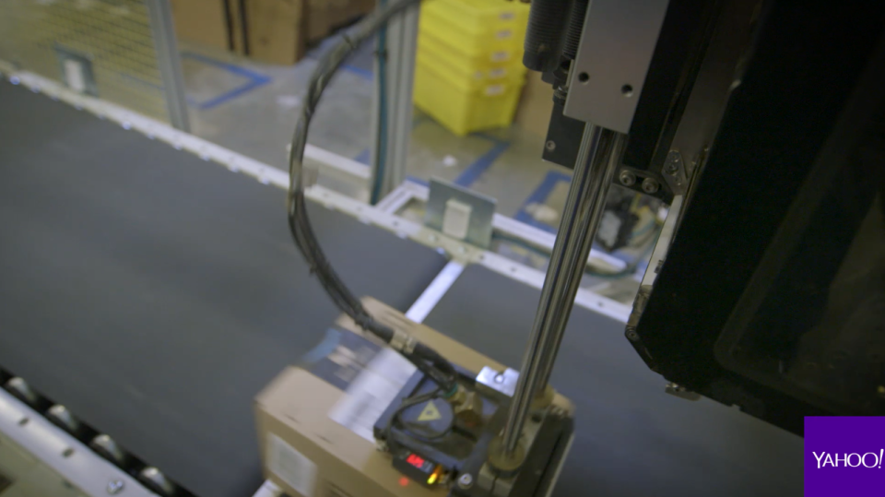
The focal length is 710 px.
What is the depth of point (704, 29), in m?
0.655
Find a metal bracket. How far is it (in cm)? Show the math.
Position in the image: (463, 198)
Edges: (430, 193), (491, 230)
Size in the image = sqrt((491 - 430)**2 + (230 - 193)**2) = 71 px
Actual size ~ 13.3 cm
Distance from the camera = focal length * actual size / size in the image = 710 * 13.3 / 71 = 133.0 cm
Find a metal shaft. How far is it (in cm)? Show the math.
Position in the image: (563, 271)
Edges: (508, 454), (605, 130)
Size in the image = sqrt((605 - 508)**2 + (454 - 130)**2) = 338 px
Actual size ~ 35.2 cm
Distance from the camera = focal length * actual size / size in the image = 710 * 35.2 / 338 = 73.9 cm
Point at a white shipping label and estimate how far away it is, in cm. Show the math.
Position in the image: (371, 393)
Edges: (346, 426), (401, 356)
Size in the image = sqrt((401 - 346)**2 + (426 - 356)**2) = 89 px
Actual size ~ 11.9 cm
Distance from the camera = focal length * actual size / size in the image = 710 * 11.9 / 89 = 94.9 cm
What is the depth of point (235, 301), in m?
1.174
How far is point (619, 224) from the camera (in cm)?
141.3
